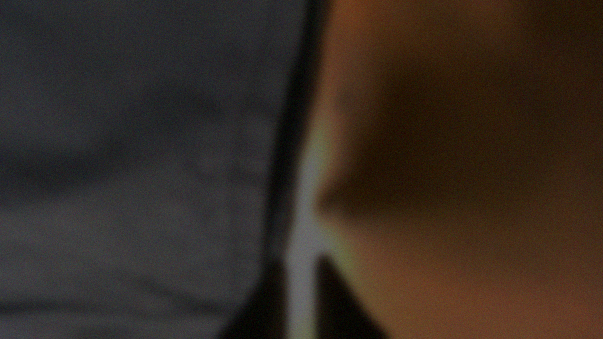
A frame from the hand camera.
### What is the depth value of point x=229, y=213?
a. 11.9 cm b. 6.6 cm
a

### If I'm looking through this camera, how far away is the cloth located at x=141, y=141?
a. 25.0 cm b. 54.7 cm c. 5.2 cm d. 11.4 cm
d

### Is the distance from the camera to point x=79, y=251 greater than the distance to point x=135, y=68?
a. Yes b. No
a

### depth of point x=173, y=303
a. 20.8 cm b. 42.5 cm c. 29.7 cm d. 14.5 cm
d

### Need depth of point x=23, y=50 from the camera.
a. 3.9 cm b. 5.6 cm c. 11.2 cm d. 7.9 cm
c

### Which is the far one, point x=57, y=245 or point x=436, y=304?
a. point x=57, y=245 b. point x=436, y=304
a

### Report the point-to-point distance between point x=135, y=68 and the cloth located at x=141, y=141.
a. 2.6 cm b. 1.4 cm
a

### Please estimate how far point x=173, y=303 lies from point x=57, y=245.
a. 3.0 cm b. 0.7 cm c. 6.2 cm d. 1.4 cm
c

